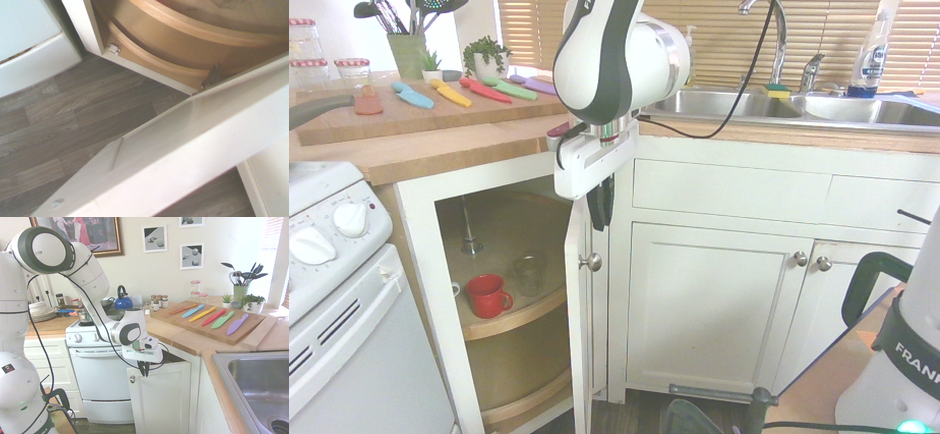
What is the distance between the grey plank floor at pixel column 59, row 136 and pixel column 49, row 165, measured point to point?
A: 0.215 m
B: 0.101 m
B

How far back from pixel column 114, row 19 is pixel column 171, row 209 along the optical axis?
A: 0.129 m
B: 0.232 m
A

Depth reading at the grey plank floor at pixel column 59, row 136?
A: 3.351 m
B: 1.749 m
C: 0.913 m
C

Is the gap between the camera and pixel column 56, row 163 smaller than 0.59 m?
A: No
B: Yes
A

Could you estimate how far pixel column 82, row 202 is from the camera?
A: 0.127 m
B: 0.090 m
A

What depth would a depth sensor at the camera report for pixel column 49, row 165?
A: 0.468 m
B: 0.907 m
B

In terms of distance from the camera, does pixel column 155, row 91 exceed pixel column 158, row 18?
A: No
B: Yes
B

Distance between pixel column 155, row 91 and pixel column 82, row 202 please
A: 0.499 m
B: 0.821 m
B

